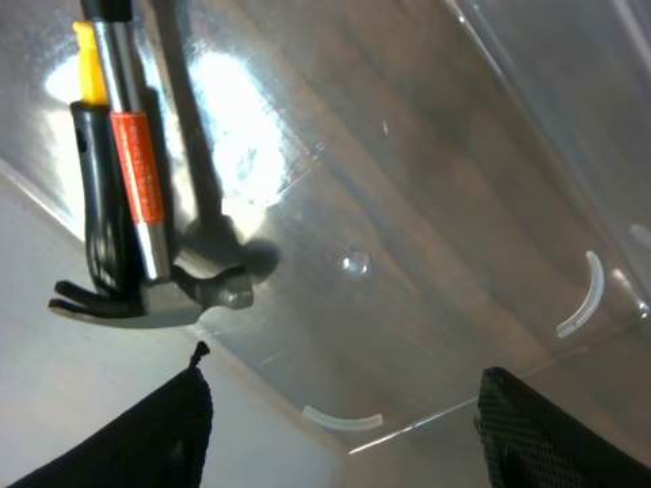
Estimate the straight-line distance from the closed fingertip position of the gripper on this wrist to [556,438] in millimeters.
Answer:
43

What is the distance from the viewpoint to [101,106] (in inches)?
5.41

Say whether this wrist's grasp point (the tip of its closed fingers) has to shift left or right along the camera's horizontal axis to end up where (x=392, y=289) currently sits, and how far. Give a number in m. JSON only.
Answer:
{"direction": "right", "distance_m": 0.024}

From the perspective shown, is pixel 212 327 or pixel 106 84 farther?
pixel 212 327

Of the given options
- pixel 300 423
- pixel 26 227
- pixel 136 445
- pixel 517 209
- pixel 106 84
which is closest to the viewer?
pixel 136 445

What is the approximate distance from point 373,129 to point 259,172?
4.4cm

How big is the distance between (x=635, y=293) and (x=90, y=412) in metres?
0.27

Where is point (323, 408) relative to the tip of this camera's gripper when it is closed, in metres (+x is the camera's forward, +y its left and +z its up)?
(0.120, 0.004, -0.046)

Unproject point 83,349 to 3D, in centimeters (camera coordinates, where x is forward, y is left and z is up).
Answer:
(21.5, 11.6, -5.1)

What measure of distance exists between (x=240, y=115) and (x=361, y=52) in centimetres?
4.5

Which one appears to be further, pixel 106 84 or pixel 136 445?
pixel 106 84

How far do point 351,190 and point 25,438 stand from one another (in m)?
0.24

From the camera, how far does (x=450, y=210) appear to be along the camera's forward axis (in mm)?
157

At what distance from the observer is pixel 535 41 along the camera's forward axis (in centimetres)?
12.8

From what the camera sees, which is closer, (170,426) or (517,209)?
(170,426)

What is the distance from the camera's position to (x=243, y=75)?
14.4 cm

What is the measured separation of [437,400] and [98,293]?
0.15 meters

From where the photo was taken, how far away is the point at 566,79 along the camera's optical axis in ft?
0.43

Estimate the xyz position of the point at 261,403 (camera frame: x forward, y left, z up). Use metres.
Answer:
(0.218, 0.031, -0.079)

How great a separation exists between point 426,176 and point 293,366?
0.352 feet

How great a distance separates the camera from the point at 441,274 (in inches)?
6.69

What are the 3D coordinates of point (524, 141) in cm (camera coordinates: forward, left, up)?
(14.2, -6.6, 3.4)

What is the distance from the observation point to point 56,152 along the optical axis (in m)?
0.17

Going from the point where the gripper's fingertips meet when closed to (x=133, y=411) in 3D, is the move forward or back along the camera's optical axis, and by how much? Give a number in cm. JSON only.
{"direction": "back", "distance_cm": 1.8}

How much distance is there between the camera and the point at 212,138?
15.6 centimetres

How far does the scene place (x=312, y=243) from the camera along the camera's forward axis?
171mm

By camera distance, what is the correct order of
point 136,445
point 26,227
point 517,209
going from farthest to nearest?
point 26,227, point 517,209, point 136,445
